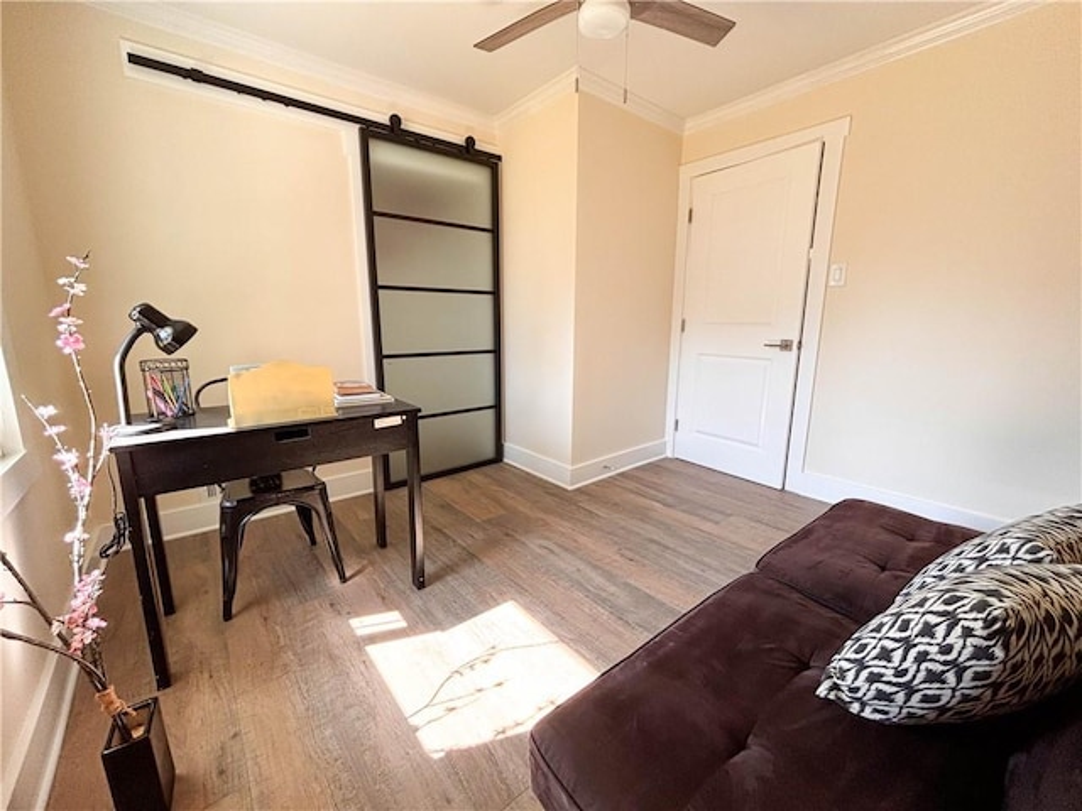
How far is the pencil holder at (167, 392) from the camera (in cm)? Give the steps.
Edges: (162, 358), (172, 419)
Actual size ~ 21.5 cm
Size in pixels = sqrt((172 - 162)**2 + (419 - 358)**2) = 62 px
Focal length ~ 450 px
Distance from the camera = focal length * actual size / size in pixels = 450 * 21.5 / 62 = 156.0 cm
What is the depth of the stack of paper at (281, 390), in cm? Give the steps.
Edges: (228, 398), (333, 384)
Actual size ~ 35.7 cm
Size in pixels = sqrt((333 - 228)**2 + (398 - 384)**2) = 106 px
Distance from the camera = focal length * actual size / size in pixels = 450 * 35.7 / 106 = 151.6 cm
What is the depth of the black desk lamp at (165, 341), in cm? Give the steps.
Edges: (192, 323), (120, 423)
Actual size ~ 39.3 cm
Size in pixels = sqrt((192 - 120)**2 + (423 - 323)**2) = 123 px
Distance from the camera = focal length * actual size / size in pixels = 450 * 39.3 / 123 = 143.8 cm
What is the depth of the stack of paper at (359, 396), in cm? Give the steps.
Edges: (333, 401), (393, 397)
Actual size ~ 24.7 cm
Size in pixels = sqrt((393 - 333)**2 + (401 - 397)**2) = 60 px
Distance from the camera = focal length * actual size / size in pixels = 450 * 24.7 / 60 = 185.2 cm
